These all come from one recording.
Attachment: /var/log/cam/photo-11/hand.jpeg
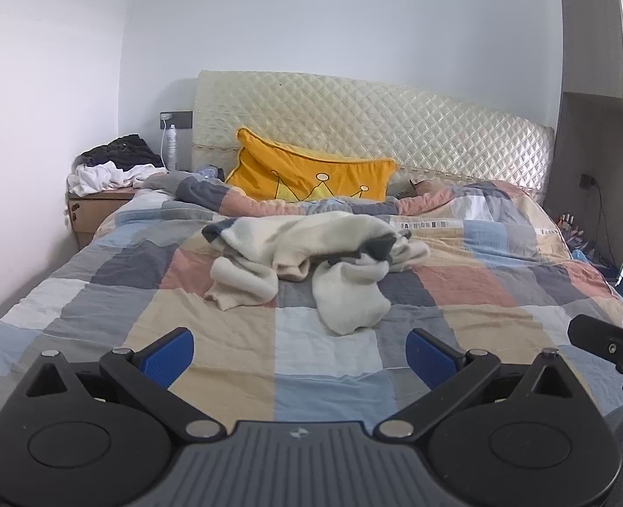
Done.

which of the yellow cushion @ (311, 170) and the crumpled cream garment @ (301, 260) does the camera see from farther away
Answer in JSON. {"value": "yellow cushion"}
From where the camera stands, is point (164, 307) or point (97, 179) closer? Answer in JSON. {"value": "point (164, 307)"}
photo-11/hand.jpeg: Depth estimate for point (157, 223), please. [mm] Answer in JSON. {"value_mm": 886}
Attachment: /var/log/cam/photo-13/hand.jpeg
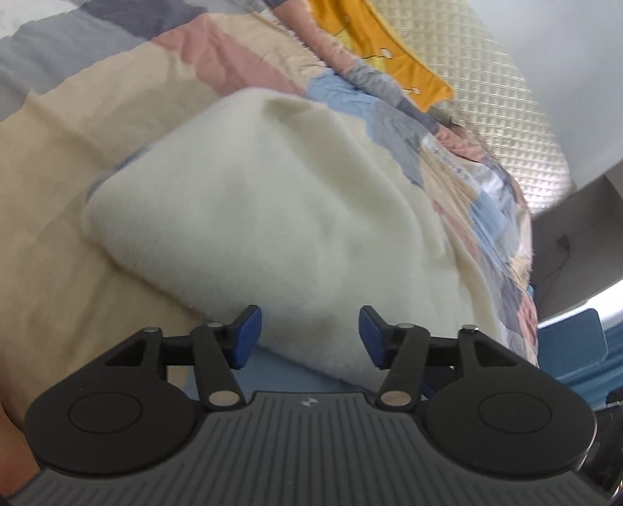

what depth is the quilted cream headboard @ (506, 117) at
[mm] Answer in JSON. {"value_mm": 980}
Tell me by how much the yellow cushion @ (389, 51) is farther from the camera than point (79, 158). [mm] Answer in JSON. {"value_mm": 657}
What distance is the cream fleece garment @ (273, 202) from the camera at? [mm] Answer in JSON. {"value_mm": 203}
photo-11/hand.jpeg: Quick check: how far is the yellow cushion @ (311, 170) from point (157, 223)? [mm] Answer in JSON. {"value_mm": 638}
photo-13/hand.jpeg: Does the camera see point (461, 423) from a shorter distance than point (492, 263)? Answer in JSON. {"value": true}
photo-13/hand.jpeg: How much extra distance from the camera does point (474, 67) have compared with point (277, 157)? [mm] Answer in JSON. {"value_mm": 632}
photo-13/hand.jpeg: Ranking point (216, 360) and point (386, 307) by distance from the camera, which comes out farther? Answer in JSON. {"value": "point (386, 307)"}
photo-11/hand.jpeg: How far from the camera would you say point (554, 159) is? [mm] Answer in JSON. {"value_mm": 1371}
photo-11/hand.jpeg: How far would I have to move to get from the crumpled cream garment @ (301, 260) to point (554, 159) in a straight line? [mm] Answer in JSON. {"value_mm": 1592}
